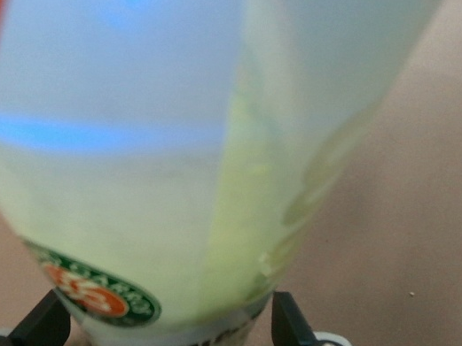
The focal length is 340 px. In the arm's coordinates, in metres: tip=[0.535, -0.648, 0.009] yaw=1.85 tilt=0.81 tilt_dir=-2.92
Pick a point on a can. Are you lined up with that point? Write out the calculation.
Can: pixel (173, 188)
Spot straight below the gripper: (171, 313)
Error right in the image ≈ 0.002 m
Error up in the image ≈ -0.016 m (measured in the arm's xy plane; from this camera angle, the point appears above the landing spot)
Image right, in the arm's axes = (cos(yaw), sin(yaw)) = (cos(1.85), sin(1.85)) = (-0.276, 0.961)
Image up, in the arm's axes = (-sin(yaw), cos(yaw)) = (-0.961, -0.276)
Move = error right · image right + error up · image up = 0.002 · (-0.276, 0.961) + (-0.016) · (-0.961, -0.276) = (0.015, 0.006) m
Target = tip + move = (0.535, -0.648) + (0.015, 0.006) = (0.550, -0.642) m
Length of the move = √(0.015² + 0.006²) = 0.016 m
Lined up (within 0.02 m)? 0.016 < 0.02, so yes
